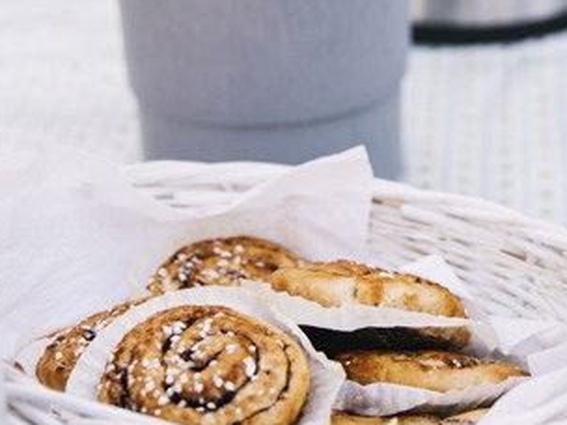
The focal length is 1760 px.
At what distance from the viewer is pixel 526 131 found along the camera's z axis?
109 centimetres

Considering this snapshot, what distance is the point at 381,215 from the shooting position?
0.81 m

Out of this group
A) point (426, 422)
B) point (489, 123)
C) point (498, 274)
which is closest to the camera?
point (426, 422)

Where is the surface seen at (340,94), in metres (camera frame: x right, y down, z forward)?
(0.03, -0.06, 0.93)

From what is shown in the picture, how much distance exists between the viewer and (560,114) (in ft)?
3.66

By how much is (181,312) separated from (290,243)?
0.46ft

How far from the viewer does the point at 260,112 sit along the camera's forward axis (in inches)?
36.5

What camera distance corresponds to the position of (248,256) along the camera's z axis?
78 centimetres

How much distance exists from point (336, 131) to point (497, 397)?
12.1 inches

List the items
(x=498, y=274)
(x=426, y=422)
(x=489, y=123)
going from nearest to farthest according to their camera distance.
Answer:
(x=426, y=422), (x=498, y=274), (x=489, y=123)

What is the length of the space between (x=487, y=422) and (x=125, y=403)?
136 millimetres

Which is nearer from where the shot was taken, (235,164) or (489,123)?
(235,164)

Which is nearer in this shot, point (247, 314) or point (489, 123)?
point (247, 314)

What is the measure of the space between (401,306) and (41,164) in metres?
0.19

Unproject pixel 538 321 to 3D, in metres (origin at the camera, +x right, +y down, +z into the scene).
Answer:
(0.11, 0.05, 0.74)

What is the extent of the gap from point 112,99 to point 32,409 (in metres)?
0.57

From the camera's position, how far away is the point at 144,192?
808 millimetres

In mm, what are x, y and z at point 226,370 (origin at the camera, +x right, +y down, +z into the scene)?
(-20, 57, 646)

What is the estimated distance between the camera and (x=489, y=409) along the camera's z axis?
66 centimetres

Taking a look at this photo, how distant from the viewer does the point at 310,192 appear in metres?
0.80

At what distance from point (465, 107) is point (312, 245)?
0.35 m

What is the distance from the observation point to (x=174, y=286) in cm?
77

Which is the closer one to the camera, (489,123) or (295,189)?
(295,189)
